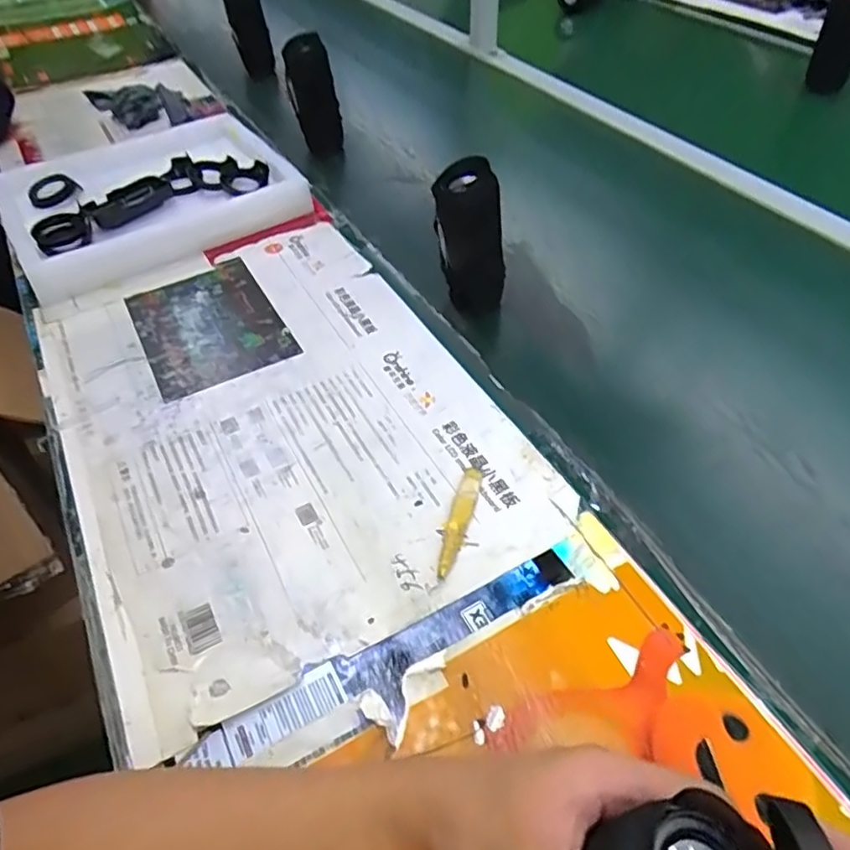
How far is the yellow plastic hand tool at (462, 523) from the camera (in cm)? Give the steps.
Edges: (475, 468), (438, 580)
Physical size parallel to the image plane ≈ 9.4 cm
Apparent size = sqrt((475 - 438)^2 + (580 - 468)^2) = 118 px
Focal length ≈ 630 px
Distance from the camera = focal length * physical size / apparent size = 630 * 9.4 / 118 = 50.2 cm
